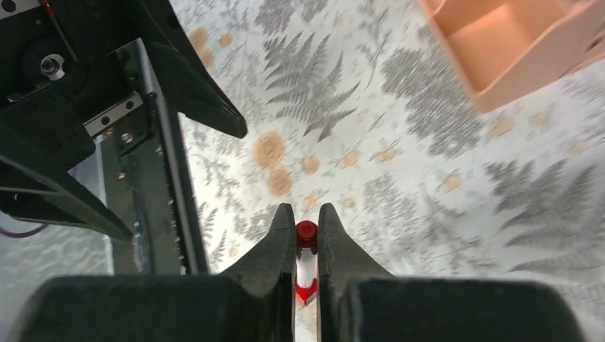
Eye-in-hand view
<question>Where along the depth axis is point [565, 221], counting from the camera?</question>
<answer>9.8 inches</answer>
<question>Compute the norm of the vector from point [55, 14] to point [90, 72].</question>
<answer>1.6 inches</answer>
<question>Compute the depth of point [285, 106] in camera coordinates.</question>
<answer>15.5 inches</answer>
<question>Give me the depth of point [103, 182].</question>
<answer>20.6 inches</answer>
